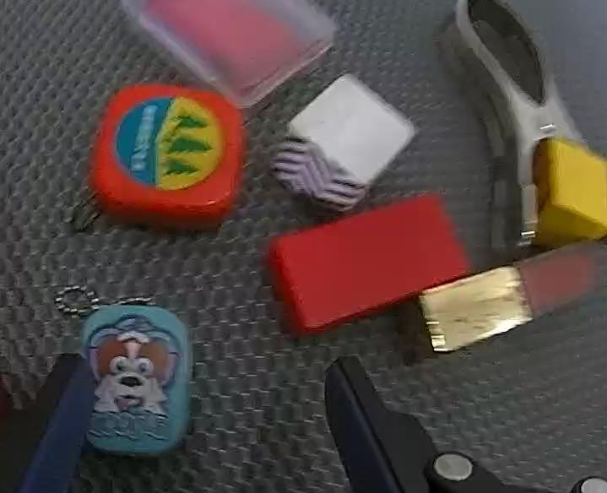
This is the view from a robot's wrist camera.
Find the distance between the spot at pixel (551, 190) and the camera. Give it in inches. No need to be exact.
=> 7 inches
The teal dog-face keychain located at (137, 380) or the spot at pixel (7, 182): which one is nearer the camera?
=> the teal dog-face keychain located at (137, 380)
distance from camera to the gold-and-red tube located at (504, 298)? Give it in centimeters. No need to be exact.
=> 16 centimeters
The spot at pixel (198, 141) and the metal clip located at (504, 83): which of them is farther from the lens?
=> the metal clip located at (504, 83)
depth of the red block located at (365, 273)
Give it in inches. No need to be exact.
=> 6 inches
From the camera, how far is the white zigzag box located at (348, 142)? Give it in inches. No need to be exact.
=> 6 inches
